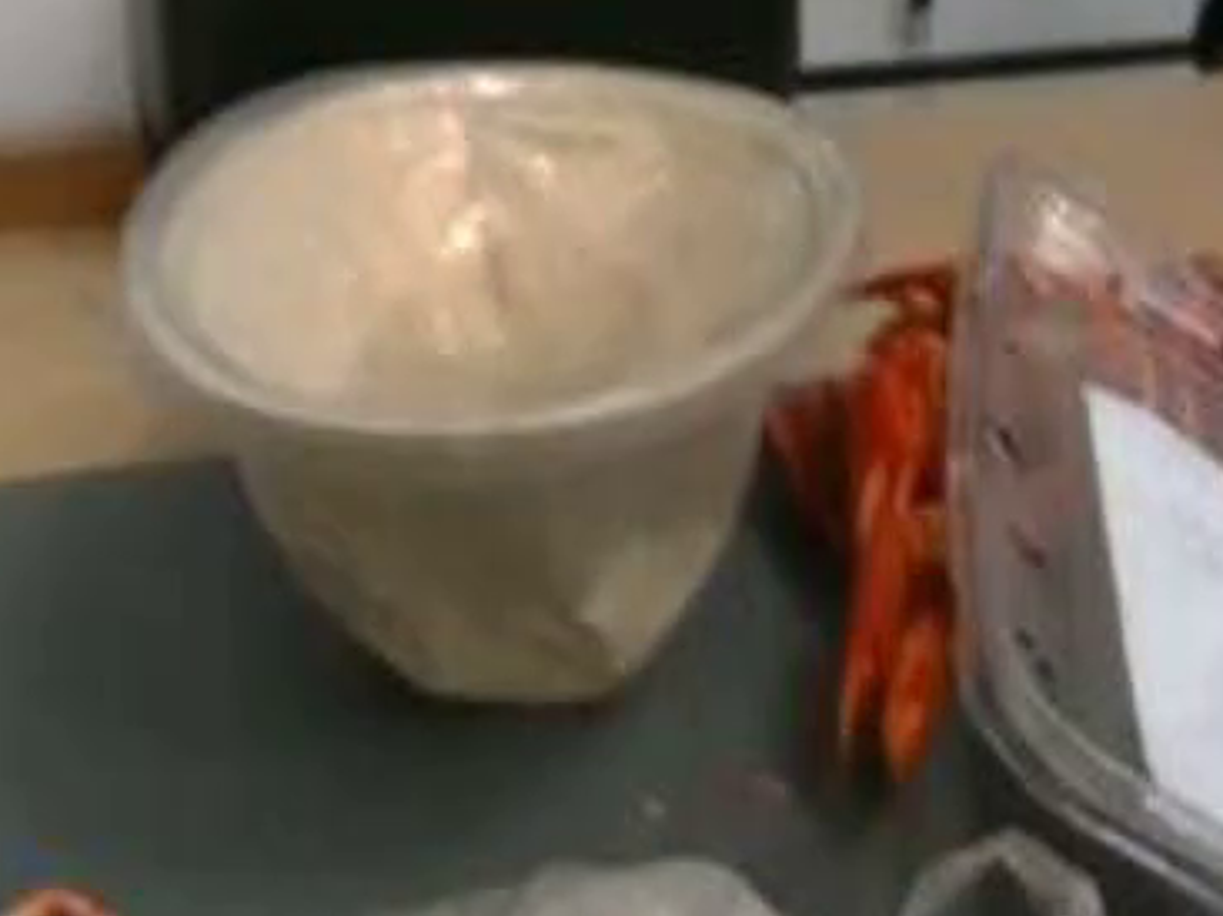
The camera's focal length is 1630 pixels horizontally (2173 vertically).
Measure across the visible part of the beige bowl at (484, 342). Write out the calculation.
True size ≈ 13.6 cm
Edge pixels: (152, 188), (752, 467)
Size in the image = √((752 − 152)² + (467 − 188)²) = 662 px
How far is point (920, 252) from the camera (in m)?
0.553
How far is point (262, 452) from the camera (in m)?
0.266
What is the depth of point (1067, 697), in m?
0.243
